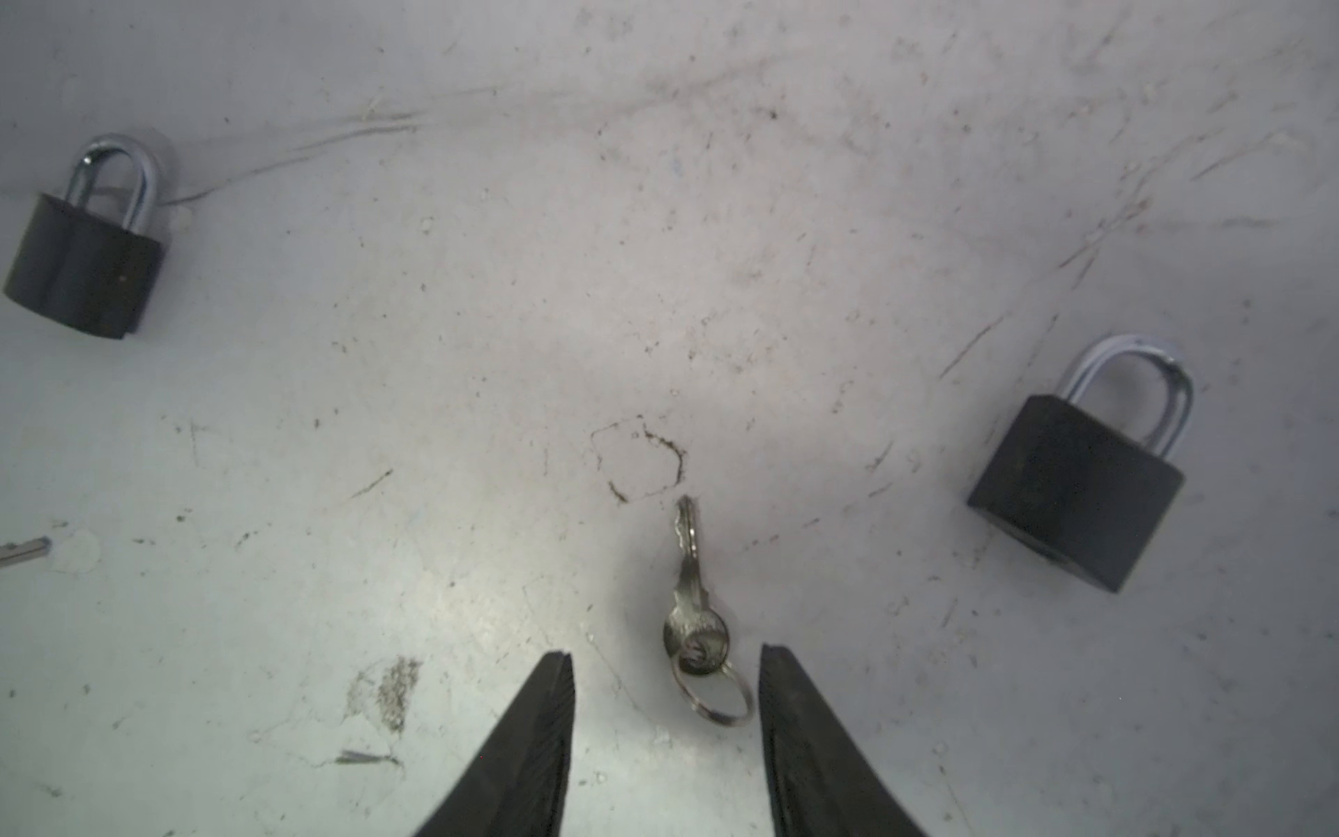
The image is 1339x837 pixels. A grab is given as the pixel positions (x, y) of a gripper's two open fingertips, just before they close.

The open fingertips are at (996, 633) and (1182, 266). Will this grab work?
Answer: Yes

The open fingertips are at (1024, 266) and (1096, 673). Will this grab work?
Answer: Yes

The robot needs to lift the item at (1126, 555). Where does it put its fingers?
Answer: [[974, 379], [1199, 514]]

